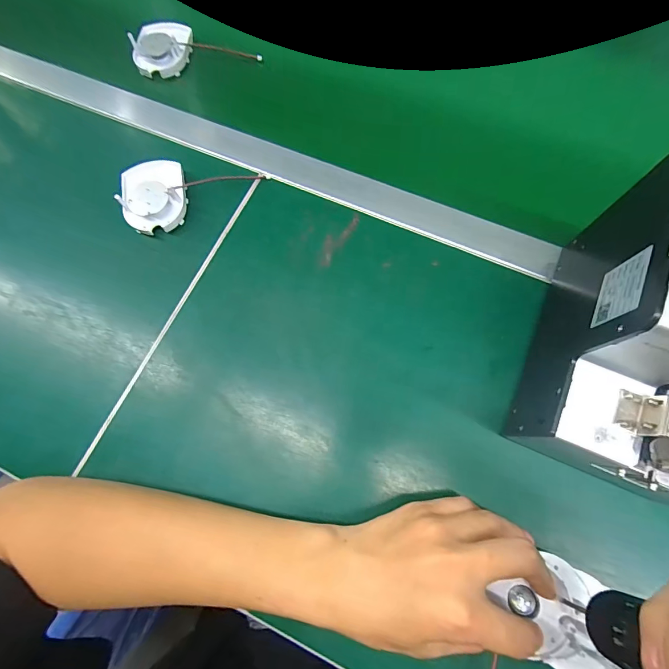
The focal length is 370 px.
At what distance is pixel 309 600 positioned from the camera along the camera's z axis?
22.7 centimetres

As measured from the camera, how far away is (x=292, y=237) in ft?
1.181

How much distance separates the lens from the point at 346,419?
0.313 m

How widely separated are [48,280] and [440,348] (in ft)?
1.252

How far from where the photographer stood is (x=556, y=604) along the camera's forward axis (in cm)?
24.0

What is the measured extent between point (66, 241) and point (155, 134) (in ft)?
0.502

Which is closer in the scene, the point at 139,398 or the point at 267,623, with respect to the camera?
the point at 267,623

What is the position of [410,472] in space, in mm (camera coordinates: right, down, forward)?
(61, 111, 299)

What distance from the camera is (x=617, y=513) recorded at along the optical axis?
0.275m

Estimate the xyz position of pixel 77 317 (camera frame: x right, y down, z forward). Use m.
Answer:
(-0.238, -0.016, 0.343)

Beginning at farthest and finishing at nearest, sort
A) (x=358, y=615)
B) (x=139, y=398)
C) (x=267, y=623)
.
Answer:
(x=139, y=398)
(x=267, y=623)
(x=358, y=615)

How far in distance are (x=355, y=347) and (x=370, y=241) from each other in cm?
10.6

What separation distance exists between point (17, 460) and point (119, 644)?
44.7cm

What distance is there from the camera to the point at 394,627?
0.212m

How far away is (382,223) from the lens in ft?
1.186

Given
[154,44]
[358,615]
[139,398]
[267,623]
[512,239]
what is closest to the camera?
[358,615]

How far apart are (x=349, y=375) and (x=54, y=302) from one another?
0.949 feet

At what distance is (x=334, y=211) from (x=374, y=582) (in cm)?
30.9

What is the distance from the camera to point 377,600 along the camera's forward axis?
0.716 ft

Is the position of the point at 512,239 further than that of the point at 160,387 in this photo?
Yes

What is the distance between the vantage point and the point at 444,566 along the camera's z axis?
213 mm

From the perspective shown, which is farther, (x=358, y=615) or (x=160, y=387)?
(x=160, y=387)

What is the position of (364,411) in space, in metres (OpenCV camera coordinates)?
(0.026, 0.065, 0.313)
